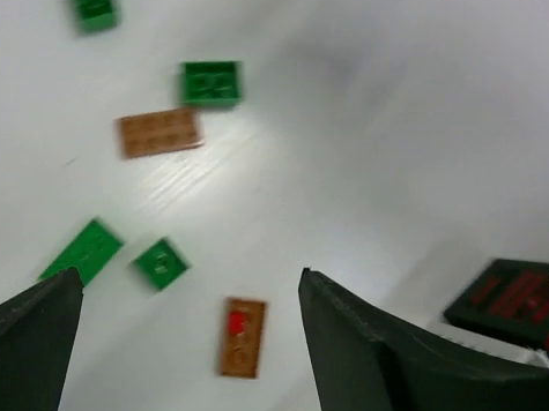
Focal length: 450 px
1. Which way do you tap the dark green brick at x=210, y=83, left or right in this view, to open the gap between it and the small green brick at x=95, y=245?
right
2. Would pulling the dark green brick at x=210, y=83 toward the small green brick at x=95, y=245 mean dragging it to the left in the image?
yes
